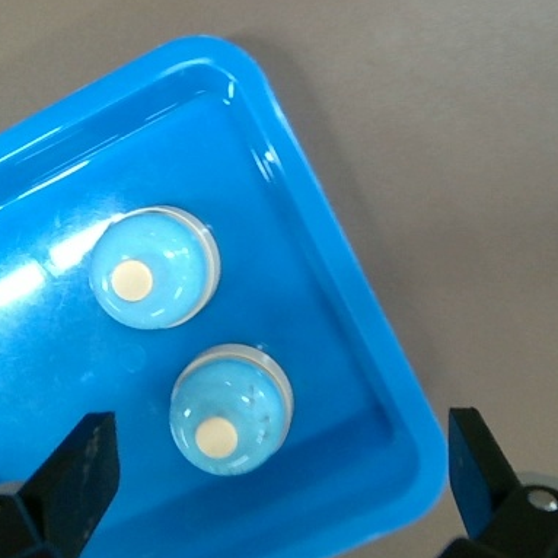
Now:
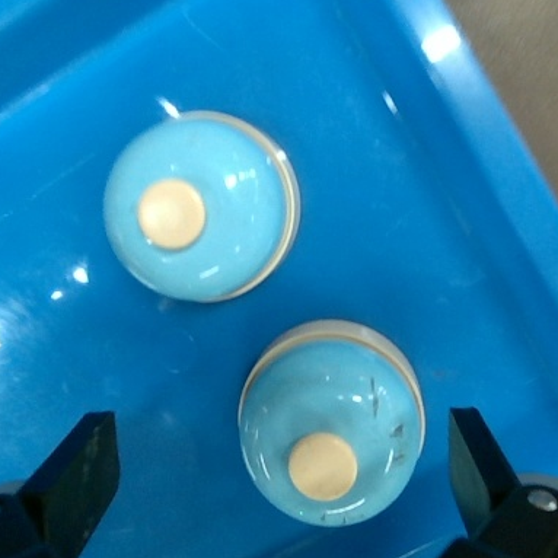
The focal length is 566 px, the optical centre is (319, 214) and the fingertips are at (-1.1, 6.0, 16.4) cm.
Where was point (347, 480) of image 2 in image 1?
[230, 447]
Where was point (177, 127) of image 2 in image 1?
[135, 224]
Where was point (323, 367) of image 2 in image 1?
[225, 376]
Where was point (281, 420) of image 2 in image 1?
[196, 408]
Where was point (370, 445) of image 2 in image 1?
[247, 426]
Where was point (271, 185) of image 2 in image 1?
[197, 257]
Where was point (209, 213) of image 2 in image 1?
[155, 279]
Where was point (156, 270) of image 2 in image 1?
[122, 312]
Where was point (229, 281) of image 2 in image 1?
[170, 317]
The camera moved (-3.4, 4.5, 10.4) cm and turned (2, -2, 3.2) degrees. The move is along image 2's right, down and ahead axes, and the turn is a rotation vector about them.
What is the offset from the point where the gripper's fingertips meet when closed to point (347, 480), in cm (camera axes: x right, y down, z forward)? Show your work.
Match in image 1: (230, 447)
Lens distortion: small
With the camera's turn undone = (230, 447) rotated by (-2, 2, -3.2) degrees = (263, 473)
Disparity in x = 263 - 347 = -84 px
Pixels from centre = 263 - 319 = -56 px
Depth = (focal length * move right - pixels from centre * move ahead) / disparity = (566 * (-3.4) - (-56) * 10.4) / (-84) = (-1924.4 - (-582.4)) / (-84) = -1342 / (-84) = 16.0 cm
Right of the camera = (x - centre x) * depth / focal length = (347 - 319) * 16.0 / 566 = 0.8 cm
Down from the camera = (y - centre y) * depth / focal length = (480 - 214) * 16.0 / 566 = 7.5 cm
From the fingertips = (right, down, depth) - fingertips = (0.8, 7.5, 16.0) - (-1.1, 6.0, 16.4) = (1.9, 1.5, -0.4) cm
Between the fingers? maybe
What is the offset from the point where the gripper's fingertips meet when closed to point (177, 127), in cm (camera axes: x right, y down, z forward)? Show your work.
Match in image 1: (135, 224)
Lens distortion: small
With the camera's turn undone = (135, 224) rotated by (-2, 2, -3.2) degrees = (158, 253)
Disparity in y = 253 - 127 = 126 px
Pixels from centre = 253 - 214 = 39 px
Depth = (focal length * move down - pixels from centre * move ahead) / disparity = (566 * 4.5 - 39 * 10.4) / 126 = (2547 - 405.6) / 126 = 2141.4 / 126 = 17.0 cm
Right of the camera = (x - centre x) * depth / focal length = (177 - 319) * 17.0 / 566 = -4.3 cm
Down from the camera = (y - centre y) * depth / focal length = (127 - 214) * 17.0 / 566 = -2.6 cm
From the fingertips = (right, down, depth) - fingertips = (-4.3, -2.6, 17.0) - (-1.1, 6.0, 16.4) = (-3.2, -8.6, 0.6) cm
Between the fingers? no
